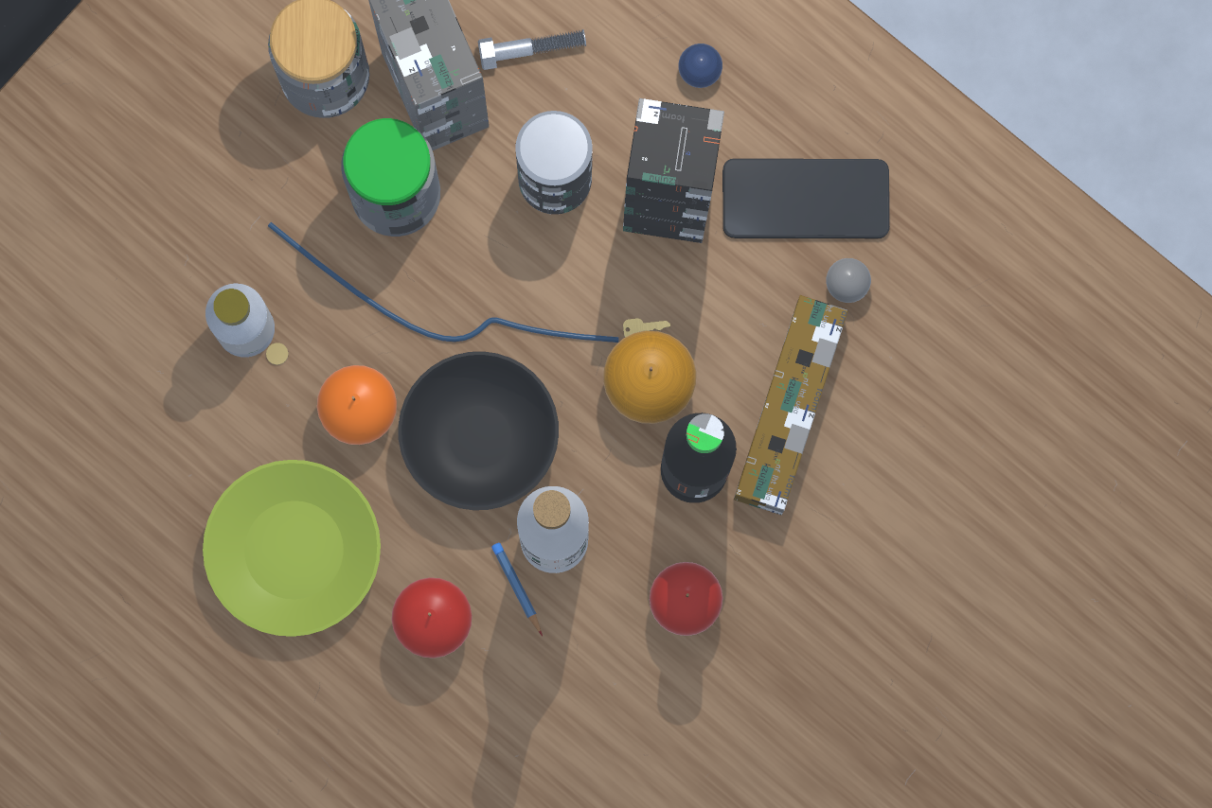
<question>Kindly provide the distance between the bowl seen at (478,430) and the box seen at (791,405). Give it in meters. A rough figure will do.</question>
<answer>Close to 0.3 meters.</answer>
<question>How far from the camera would you say the key seen at (641,326) is? Give it in meters. A rough figure will do.</question>
<answer>The camera is 2.6 meters from the key seen at (641,326).</answer>
<question>Straight-line distance, the spot at pixel (983,686) to the spot at pixel (500,383)? Give it in meters. A rough figure will do.</question>
<answer>It's about 0.5 meters.</answer>
<question>Give an estimate of the distance between the spot at pixel (419,207) and the key seen at (641,326). Give it in meters. A rough figure will do.</question>
<answer>approx 0.2 meters</answer>
<question>What is the depth value of the spot at pixel (983,686)? Give it in meters. A rough figure will do.</question>
<answer>It's 2.5 meters away.</answer>
<question>depth of the bowl seen at (478,430)
Give it in meters. A rough figure will do.</question>
<answer>Close to 2.6 meters.</answer>
<question>What's the distance from my viewpoint to the box seen at (791,405)? Give it in meters. A rough figure will do.</question>
<answer>Somewhere near 2.5 meters.</answer>
<question>What distance is the spot at pixel (808,390) from the camera at? Give it in meters. A rough figure will do.</question>
<answer>The camera is 2.5 meters from the spot at pixel (808,390).</answer>
